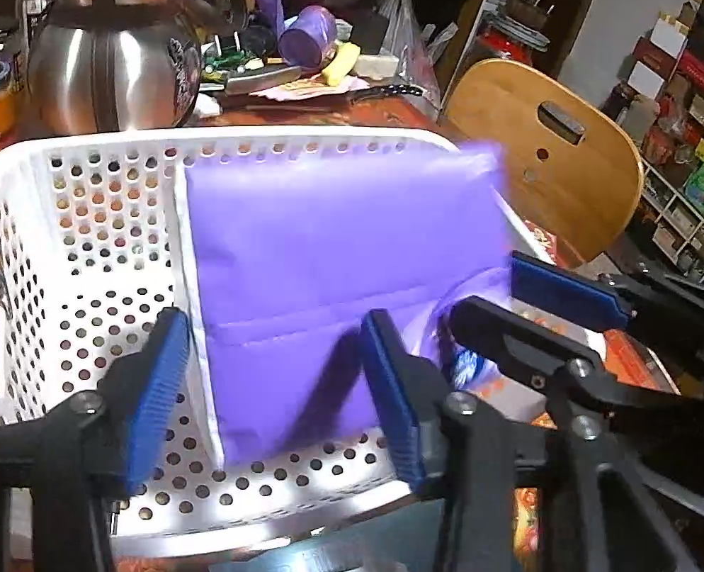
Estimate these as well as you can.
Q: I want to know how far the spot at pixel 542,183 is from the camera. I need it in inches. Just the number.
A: 29.6
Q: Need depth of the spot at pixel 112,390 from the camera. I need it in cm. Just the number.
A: 8.1
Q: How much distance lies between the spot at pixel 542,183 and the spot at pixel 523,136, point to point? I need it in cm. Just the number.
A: 9.4
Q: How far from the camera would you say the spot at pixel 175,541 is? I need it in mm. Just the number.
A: 108
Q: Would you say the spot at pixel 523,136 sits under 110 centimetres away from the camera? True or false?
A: true
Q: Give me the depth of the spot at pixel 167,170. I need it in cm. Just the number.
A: 23.7
